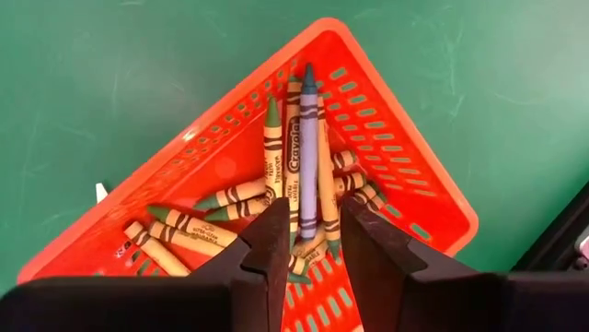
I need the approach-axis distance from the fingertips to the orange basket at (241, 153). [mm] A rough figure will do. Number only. 61
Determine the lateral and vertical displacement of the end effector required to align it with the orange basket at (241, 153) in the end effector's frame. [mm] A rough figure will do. left: 39, up: 3
